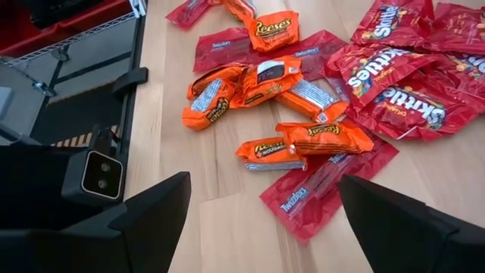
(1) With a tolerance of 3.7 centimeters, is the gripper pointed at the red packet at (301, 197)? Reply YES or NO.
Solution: NO.
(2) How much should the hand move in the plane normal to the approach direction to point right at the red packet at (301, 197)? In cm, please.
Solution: Right: 3.7 centimeters, down: 6.0 centimeters.
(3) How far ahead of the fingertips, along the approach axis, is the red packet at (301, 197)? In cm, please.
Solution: 7.5 centimeters.
